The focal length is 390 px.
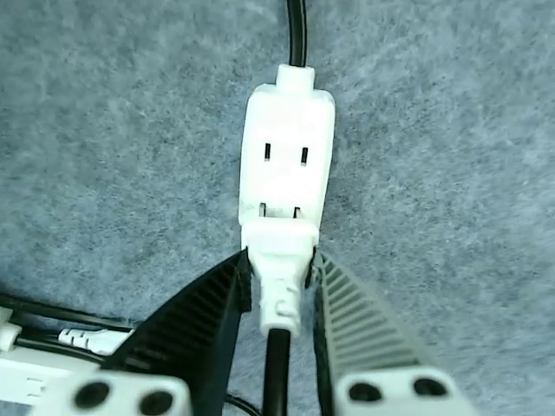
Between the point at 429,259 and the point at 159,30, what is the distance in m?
0.14

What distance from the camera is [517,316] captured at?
186mm

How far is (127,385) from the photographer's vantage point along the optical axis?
74 millimetres

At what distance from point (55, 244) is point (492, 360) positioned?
8.56 inches

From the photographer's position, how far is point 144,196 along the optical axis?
0.521ft

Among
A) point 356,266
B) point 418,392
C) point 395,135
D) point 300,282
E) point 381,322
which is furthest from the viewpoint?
point 356,266

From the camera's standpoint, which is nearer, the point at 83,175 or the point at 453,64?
the point at 453,64

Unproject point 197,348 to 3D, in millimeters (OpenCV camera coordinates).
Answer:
(-18, 32, 91)

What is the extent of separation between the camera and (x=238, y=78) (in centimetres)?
13.7

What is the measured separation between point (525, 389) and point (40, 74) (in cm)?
27.2

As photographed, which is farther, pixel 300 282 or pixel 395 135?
pixel 395 135

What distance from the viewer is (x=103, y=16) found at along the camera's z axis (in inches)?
5.10

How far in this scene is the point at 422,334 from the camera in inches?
7.61

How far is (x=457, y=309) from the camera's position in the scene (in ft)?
0.61

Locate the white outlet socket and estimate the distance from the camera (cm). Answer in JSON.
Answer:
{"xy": [286, 156], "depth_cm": 12.8}

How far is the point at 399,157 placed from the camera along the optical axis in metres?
0.15

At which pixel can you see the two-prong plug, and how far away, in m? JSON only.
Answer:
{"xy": [279, 299], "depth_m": 0.119}

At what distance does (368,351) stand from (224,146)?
0.09m

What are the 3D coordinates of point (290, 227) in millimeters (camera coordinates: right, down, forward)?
(4, 6, 130)
